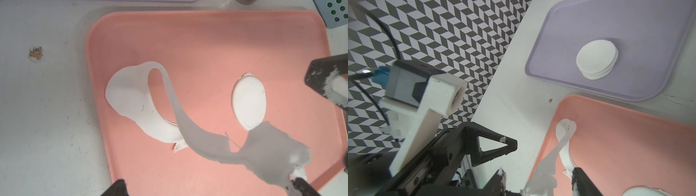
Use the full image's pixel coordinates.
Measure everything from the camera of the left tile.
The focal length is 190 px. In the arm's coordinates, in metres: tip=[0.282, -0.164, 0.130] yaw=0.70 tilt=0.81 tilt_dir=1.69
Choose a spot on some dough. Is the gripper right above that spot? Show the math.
Dough: pixel (131, 97)
Going straight down, the gripper lands at: (140, 143)
Gap right in the image ≈ -0.012 m
Gap up in the image ≈ 0.044 m
Image right, in the arm's axes = (cos(yaw), sin(yaw)) = (cos(0.70), sin(0.70)) = (0.765, 0.644)
Image up, in the arm's axes = (-sin(yaw), cos(yaw)) = (-0.644, 0.765)
Move = gap right × image right + gap up × image up = -0.012 × (0.765, 0.644) + 0.044 × (-0.644, 0.765) = (-0.038, 0.026) m
Goal = tip + move = (0.282, -0.164) + (-0.038, 0.026) = (0.244, -0.138) m
Length of the move = √((-0.038)² + 0.026²) = 0.046 m
Lined up (within 0.02 m)? 0.046 ≥ 0.02, so no
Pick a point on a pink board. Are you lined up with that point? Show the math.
Pink board: pixel (206, 41)
Going straight down, the gripper lands at: (140, 143)
Gap right in the image ≈ 0.081 m
Gap up in the image ≈ 0.113 m
Image right, in the arm's axes = (cos(yaw), sin(yaw)) = (cos(0.70), sin(0.70)) = (0.765, 0.644)
Image up, in the arm's axes = (-sin(yaw), cos(yaw)) = (-0.644, 0.765)
Move = gap right × image right + gap up × image up = 0.081 × (0.765, 0.644) + 0.113 × (-0.644, 0.765) = (-0.011, 0.139) m
Goal = tip + move = (0.282, -0.164) + (-0.011, 0.139) = (0.271, -0.025) m
Length of the move = √((-0.011)² + 0.139²) = 0.139 m
Lined up (within 0.02 m)? 0.139 ≥ 0.02, so no
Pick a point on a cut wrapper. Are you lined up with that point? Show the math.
Cut wrapper: pixel (248, 101)
Going straight down, the gripper lands at: (140, 143)
Gap right in the image ≈ 0.147 m
Gap up in the image ≈ 0.041 m
Image right, in the arm's axes = (cos(yaw), sin(yaw)) = (cos(0.70), sin(0.70)) = (0.765, 0.644)
Image up, in the arm's axes = (-sin(yaw), cos(yaw)) = (-0.644, 0.765)
Move = gap right × image right + gap up × image up = 0.147 × (0.765, 0.644) + 0.041 × (-0.644, 0.765) = (0.086, 0.126) m
Goal = tip + move = (0.282, -0.164) + (0.086, 0.126) = (0.368, -0.038) m
Length of the move = √(0.086² + 0.126²) = 0.153 m
Lined up (within 0.02 m)? 0.153 ≥ 0.02, so no
